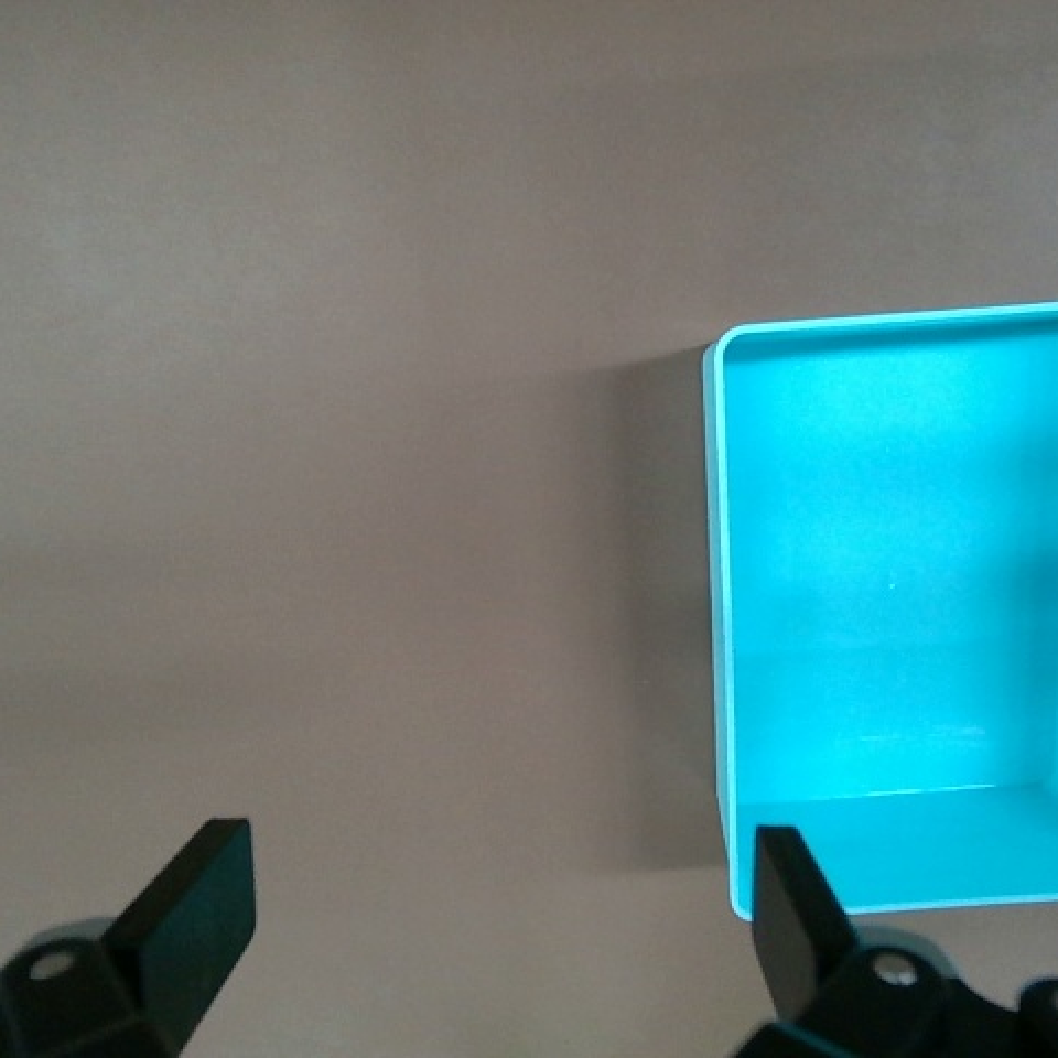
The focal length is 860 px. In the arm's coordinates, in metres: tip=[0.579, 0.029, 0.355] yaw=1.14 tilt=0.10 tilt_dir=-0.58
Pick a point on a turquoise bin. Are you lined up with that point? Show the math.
Turquoise bin: at (962, 501)
Spot straight below the gripper: (552, 506)
Gap right in the picture ≈ 0.248 m
Gap up in the picture ≈ 0.002 m
Picture right, in the arm's axes = (cos(yaw), sin(yaw)) = (cos(1.14), sin(1.14)) = (0.418, 0.909)
Picture up, in the arm's axes = (-sin(yaw), cos(yaw)) = (-0.909, 0.418)
Move = gap right · picture right + gap up · picture up = 0.248 · (0.418, 0.909) + 0.002 · (-0.909, 0.418) = (0.102, 0.226) m
Goal = tip + move = (0.579, 0.029) + (0.102, 0.226) = (0.681, 0.255) m
Length of the move = √(0.102² + 0.226²) = 0.248 m
Lined up (within 0.02 m)? 0.248 ≥ 0.02, so no
